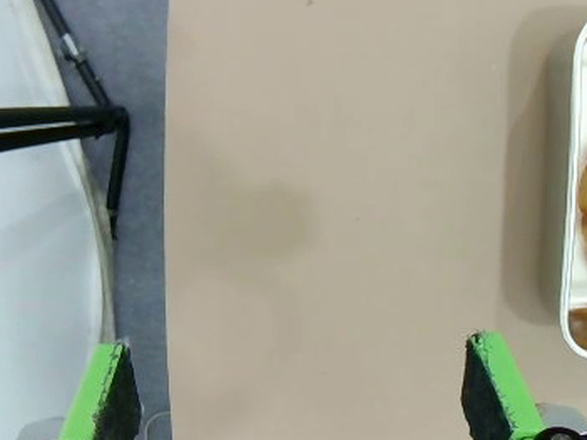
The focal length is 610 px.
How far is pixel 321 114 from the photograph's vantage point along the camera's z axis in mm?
326

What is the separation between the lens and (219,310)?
1.147ft

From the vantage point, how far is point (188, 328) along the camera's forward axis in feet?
1.157

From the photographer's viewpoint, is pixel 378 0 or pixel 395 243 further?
pixel 395 243

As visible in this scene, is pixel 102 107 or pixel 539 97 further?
pixel 102 107

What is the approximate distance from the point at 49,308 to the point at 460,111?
0.829 meters

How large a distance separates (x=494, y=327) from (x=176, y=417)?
20.4cm

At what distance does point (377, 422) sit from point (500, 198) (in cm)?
15.7

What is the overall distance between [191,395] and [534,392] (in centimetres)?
21.7

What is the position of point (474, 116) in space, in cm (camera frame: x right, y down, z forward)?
(10.0, -5.7, 32.4)

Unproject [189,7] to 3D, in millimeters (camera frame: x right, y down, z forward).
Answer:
(-58, -116, 315)

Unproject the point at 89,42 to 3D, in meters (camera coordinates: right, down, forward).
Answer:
(-0.406, -0.346, 1.120)

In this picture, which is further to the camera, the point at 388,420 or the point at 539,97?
the point at 388,420

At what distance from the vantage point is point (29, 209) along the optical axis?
3.083 ft

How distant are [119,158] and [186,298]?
838 millimetres

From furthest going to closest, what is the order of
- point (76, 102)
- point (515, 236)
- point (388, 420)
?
point (76, 102), point (388, 420), point (515, 236)

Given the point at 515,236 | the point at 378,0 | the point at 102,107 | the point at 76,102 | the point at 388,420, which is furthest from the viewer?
the point at 76,102

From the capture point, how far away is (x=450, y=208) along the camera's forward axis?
1.099 ft

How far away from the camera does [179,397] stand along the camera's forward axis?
1.189 ft

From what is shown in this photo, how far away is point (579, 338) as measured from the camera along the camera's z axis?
1.066 ft

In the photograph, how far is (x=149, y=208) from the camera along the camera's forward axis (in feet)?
3.883

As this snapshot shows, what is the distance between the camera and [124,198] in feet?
3.878

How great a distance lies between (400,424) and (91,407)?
0.944 ft
